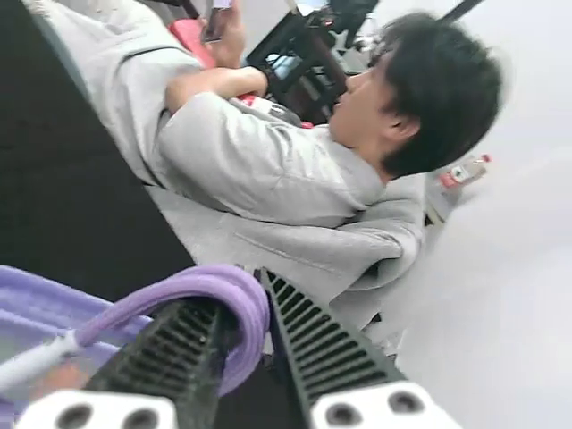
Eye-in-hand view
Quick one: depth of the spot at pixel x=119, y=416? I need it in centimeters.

7.1 centimeters or so.

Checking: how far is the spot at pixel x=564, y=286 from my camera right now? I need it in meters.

I'd say 1.033 meters.

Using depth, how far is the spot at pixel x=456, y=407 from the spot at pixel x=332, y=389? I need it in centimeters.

Best guess: 100.9 centimeters.

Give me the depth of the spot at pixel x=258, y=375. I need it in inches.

Maybe 19.1 inches.

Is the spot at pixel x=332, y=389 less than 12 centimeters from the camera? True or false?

true

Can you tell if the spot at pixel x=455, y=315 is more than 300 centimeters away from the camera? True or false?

false

